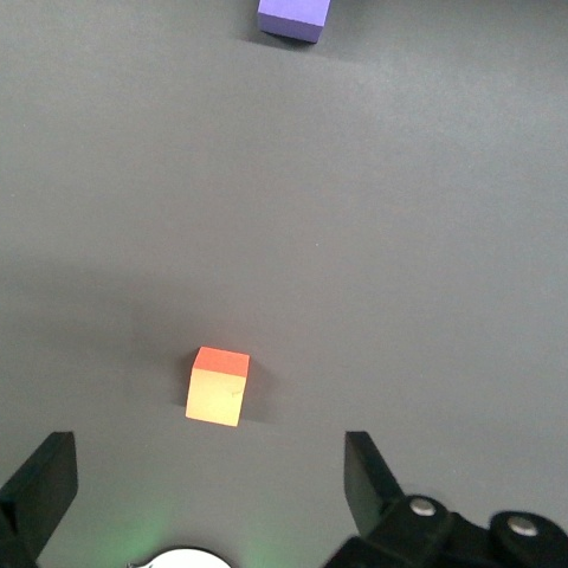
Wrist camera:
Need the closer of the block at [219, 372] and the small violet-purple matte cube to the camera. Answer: The small violet-purple matte cube
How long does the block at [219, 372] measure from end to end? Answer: 8.3cm
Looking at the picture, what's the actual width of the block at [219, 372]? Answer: 5.8cm
